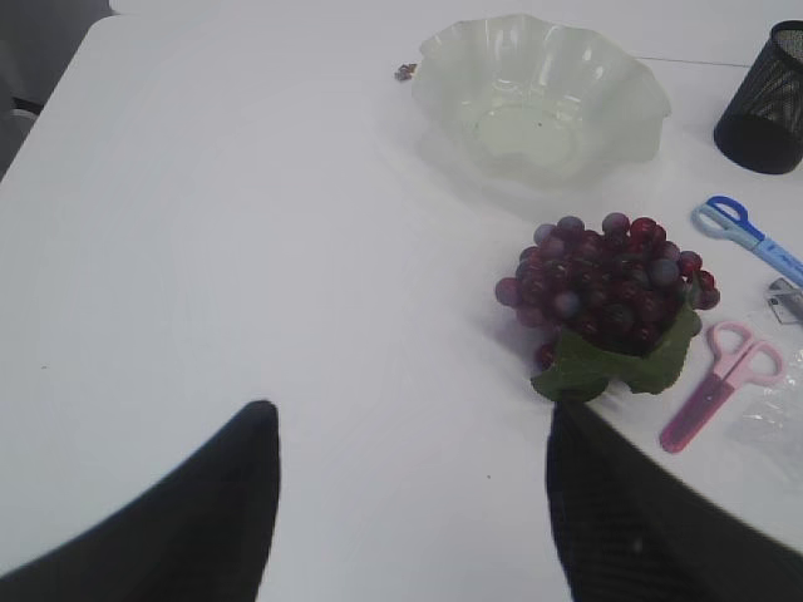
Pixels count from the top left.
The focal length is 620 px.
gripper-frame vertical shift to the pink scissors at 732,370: Down by 13.4 centimetres.
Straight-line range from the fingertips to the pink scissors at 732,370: 37.1 centimetres.
